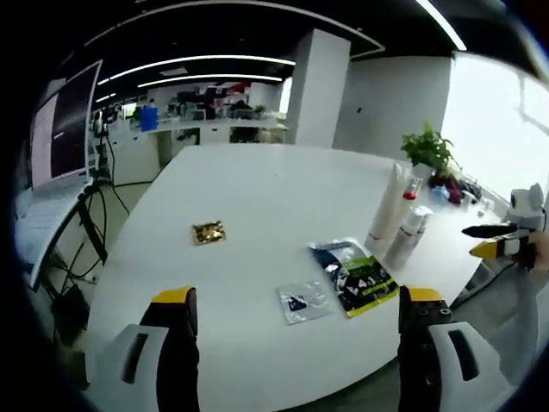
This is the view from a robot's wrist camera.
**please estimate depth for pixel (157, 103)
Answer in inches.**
About 161.2 inches from the camera.

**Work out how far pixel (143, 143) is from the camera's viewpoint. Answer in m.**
1.926 meters, roughly.

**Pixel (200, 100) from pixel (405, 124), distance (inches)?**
Best guess: 194.7 inches.

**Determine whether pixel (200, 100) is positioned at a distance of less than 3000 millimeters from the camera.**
Nope.

